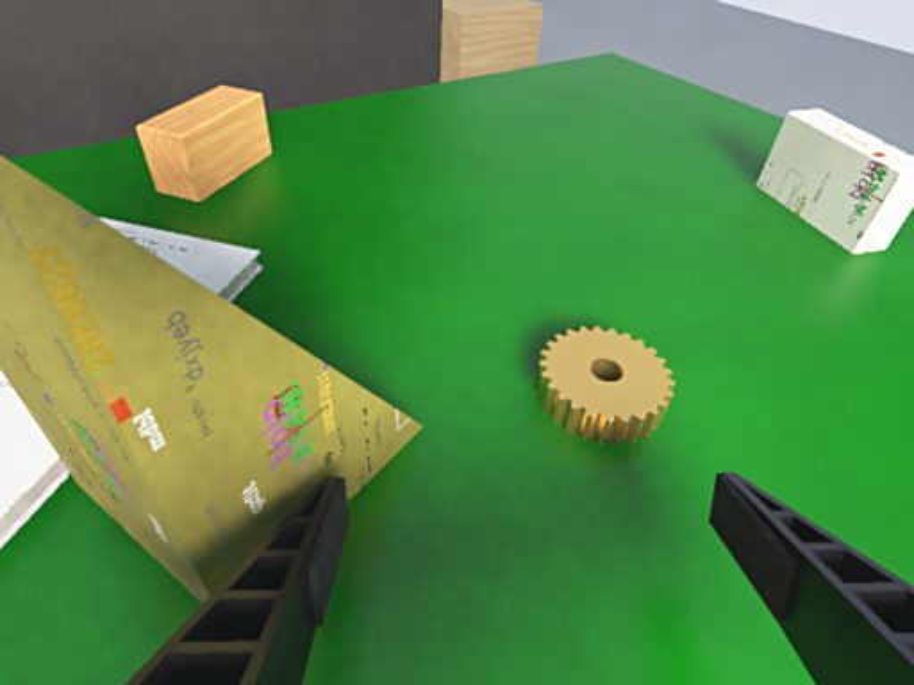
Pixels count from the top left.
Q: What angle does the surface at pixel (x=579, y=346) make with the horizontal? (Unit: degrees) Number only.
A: 0
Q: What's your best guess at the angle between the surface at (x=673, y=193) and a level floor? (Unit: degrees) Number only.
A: 0
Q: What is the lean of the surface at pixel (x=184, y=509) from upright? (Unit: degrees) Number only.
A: 0
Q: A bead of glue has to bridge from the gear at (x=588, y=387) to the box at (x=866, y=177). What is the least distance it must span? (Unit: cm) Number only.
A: 16.9
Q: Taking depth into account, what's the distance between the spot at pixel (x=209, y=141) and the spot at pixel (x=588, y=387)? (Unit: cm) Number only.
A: 24.2
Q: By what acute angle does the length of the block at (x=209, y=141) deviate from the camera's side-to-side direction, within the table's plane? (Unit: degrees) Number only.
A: 70
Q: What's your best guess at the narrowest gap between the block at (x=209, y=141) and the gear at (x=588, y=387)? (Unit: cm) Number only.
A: 21.2
